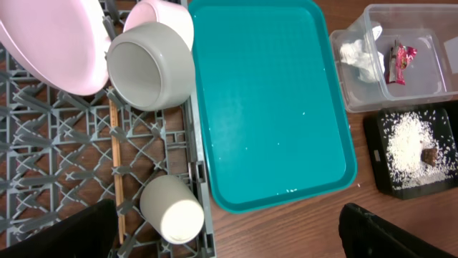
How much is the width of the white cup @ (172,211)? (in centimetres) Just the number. 6.2
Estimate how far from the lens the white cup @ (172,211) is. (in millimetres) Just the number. 280
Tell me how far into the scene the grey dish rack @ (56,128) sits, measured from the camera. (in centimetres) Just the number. 35.3
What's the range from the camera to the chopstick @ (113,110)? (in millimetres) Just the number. 360
